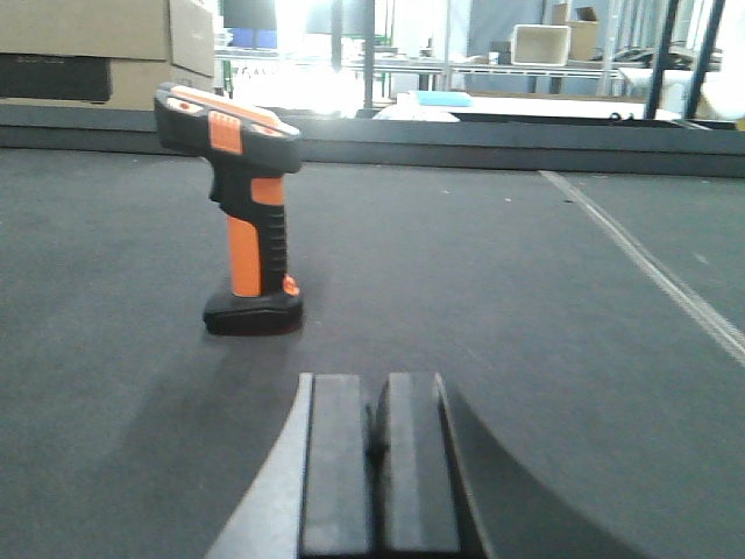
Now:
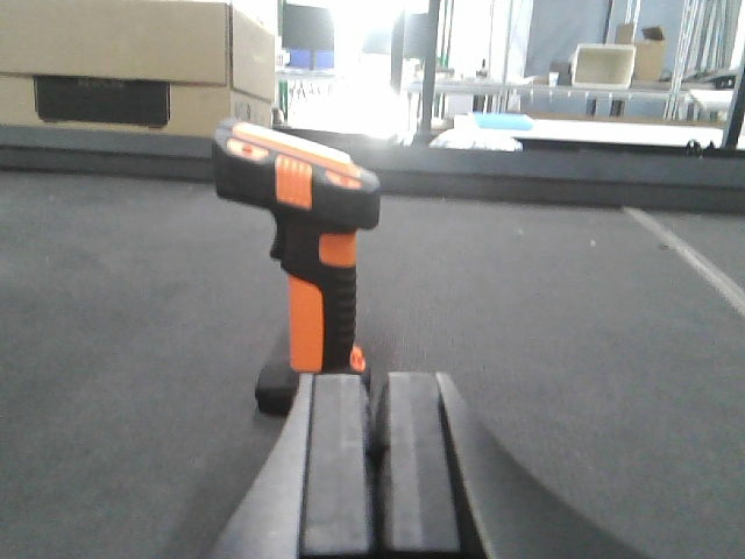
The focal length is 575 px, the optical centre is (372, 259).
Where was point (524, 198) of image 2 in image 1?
[452, 164]
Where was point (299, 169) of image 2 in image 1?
[229, 121]
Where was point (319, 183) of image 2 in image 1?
[247, 133]
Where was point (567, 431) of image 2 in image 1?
[464, 335]
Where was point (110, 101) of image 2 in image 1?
[51, 77]
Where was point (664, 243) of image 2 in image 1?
[569, 199]
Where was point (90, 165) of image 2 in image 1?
[34, 141]
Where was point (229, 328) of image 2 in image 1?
[179, 274]
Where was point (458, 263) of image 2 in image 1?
[387, 218]
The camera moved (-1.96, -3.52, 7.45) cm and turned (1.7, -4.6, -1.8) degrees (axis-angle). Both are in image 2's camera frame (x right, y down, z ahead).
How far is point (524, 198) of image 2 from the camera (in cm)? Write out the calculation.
In image 1: (452, 164)
Lens distortion: small
With the camera's turn undone = (452, 164) rotated by (-1.7, 4.6, 1.8) degrees = (502, 183)
Parallax in x = 502 - 524 = -22 px
Pixels from centre = 502 - 372 = 130 px
Depth = (focal length · move right - pixels from centre · move ahead) / parallax = (575 · (-1.96) - 130 · 7.45) / (-22) = (-1127 - 968.5) / (-22) = -2095.5 / (-22) = 95.2 cm
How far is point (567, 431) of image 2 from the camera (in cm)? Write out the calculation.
In image 1: (464, 335)
Lens distortion: small
With the camera's turn undone = (464, 335) rotated by (-1.7, 4.6, 1.8) degrees = (510, 357)
Parallax in y = 357 - 431 = -74 px
Pixels from centre = 357 - 259 = 98 px
Depth = (focal length · move down - pixels from centre · move ahead) / parallax = (575 · (-3.52) - 98 · 7.45) / (-74) = (-2024 - 730.1) / (-74) = -2754.1 / (-74) = 37.2 cm
